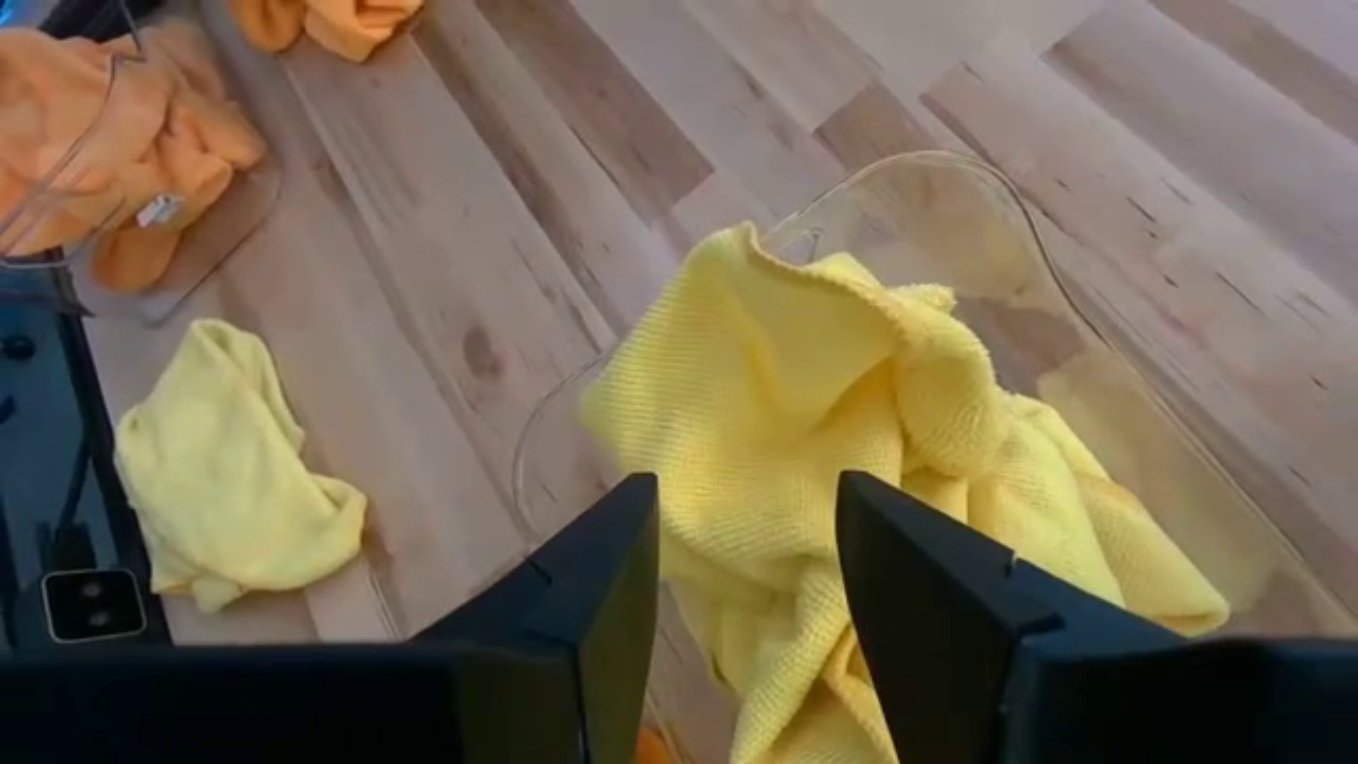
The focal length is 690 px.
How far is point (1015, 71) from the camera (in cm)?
29.7
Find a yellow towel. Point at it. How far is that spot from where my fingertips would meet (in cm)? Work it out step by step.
Where the fingertips would meet: at (757, 499), depth ≈ 10.9 cm
Yellow towel: at (251, 523), depth ≈ 35.9 cm
Ahead = object depth − fingertip depth = 35.9 − 10.9 = 25.0 cm
Right of the fingertips ≈ -24.2 cm
Down from the fingertips ≈ 5.6 cm
Distance = √(ahead² + right² + down²) = √(25.0² + (-24.2)² + 5.6²) = 35.2 cm
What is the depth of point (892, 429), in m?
0.185
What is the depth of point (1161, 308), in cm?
25.8
